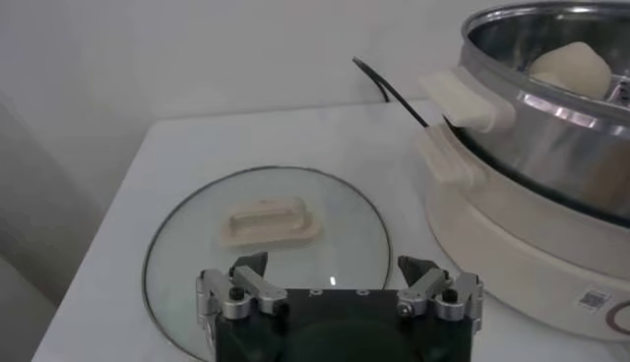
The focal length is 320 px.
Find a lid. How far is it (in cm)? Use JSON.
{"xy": [287, 211], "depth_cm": 34.2}
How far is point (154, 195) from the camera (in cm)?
44.3
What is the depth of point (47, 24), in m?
0.474
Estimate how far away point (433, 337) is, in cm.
13.6
